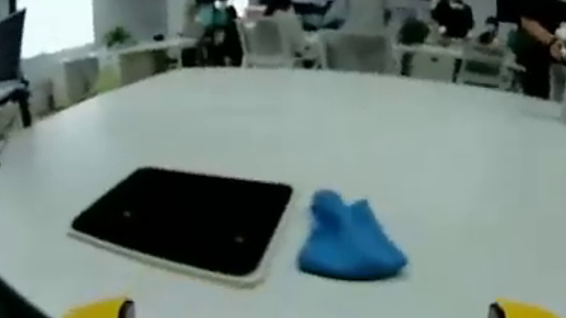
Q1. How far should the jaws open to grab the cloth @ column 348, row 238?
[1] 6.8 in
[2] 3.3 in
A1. [2]

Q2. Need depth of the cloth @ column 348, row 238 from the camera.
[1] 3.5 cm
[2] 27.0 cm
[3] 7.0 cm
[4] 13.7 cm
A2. [2]

